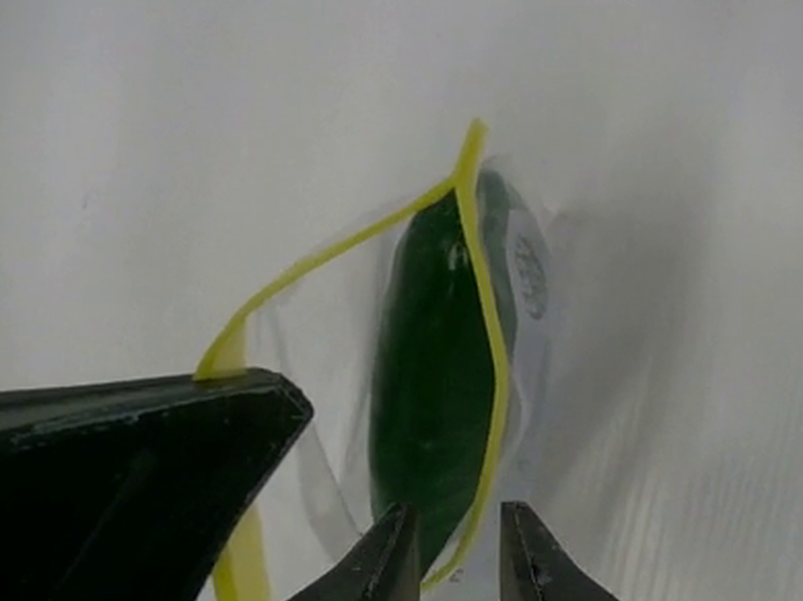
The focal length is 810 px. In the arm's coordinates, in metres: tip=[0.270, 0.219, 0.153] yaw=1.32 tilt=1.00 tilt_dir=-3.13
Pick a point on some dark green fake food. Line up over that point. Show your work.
Dark green fake food: at (433, 379)
Spot straight below the gripper: (611, 495)
Error right in the image ≈ -0.019 m
Error up in the image ≈ 0.029 m
Image right, in the arm's axes = (cos(yaw), sin(yaw)) = (cos(1.32), sin(1.32)) = (0.248, 0.969)
Image up, in the arm's axes = (-sin(yaw), cos(yaw)) = (-0.969, 0.248)
Move = error right × image right + error up × image up = -0.019 × (0.248, 0.969) + 0.029 × (-0.969, 0.248) = (-0.033, -0.011) m
New position = tip + move = (0.270, 0.219) + (-0.033, -0.011) = (0.237, 0.208) m
Length of the move = √((-0.033)² + (-0.011)²) = 0.035 m
Lined up to begin with (within 0.02 m)? 0.035 ≥ 0.02, so no
